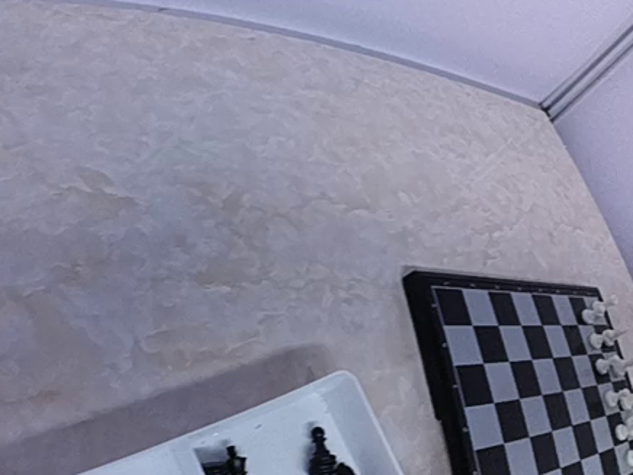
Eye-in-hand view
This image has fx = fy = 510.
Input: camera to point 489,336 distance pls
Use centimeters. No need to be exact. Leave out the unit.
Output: 39
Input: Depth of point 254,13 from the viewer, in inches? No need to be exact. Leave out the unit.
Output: 20
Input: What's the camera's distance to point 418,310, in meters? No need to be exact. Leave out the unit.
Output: 0.38
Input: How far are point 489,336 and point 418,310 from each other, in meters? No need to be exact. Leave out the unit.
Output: 0.07
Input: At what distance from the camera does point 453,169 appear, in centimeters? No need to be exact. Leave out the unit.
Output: 52
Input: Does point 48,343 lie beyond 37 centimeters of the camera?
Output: no
